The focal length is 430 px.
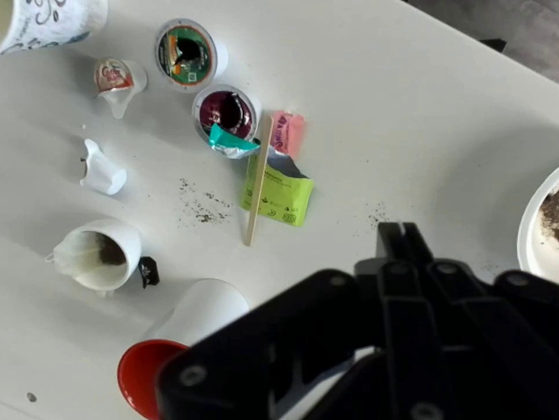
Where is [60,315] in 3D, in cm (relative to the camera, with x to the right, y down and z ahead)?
(-23.8, 11.5, 49.2)

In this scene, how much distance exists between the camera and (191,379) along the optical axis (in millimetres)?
86

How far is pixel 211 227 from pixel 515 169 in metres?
0.277

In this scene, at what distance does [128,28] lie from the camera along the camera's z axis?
1.194 ft

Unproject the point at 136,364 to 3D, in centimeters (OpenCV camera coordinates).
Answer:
(-11.6, 12.7, 36.3)

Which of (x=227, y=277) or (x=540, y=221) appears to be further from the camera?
(x=227, y=277)

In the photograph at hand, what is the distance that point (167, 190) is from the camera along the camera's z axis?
411 mm

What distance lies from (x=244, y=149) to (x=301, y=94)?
0.070 metres

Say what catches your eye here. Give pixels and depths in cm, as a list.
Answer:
- green sachet (280, 196): 36.6 cm
- small white cup (99, 256): 42.2 cm
- wooden stirrer (259, 181): 36.1 cm

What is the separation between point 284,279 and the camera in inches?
16.59

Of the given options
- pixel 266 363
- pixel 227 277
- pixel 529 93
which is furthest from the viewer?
pixel 227 277

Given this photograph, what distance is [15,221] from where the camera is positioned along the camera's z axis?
45.7cm

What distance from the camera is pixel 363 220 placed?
0.383 m

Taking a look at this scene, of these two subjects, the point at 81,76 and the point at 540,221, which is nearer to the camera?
the point at 540,221

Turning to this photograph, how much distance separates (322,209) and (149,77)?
7.32 inches

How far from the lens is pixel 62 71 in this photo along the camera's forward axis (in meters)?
0.389

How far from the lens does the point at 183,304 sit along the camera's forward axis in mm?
395

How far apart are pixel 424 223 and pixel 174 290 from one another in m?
0.259
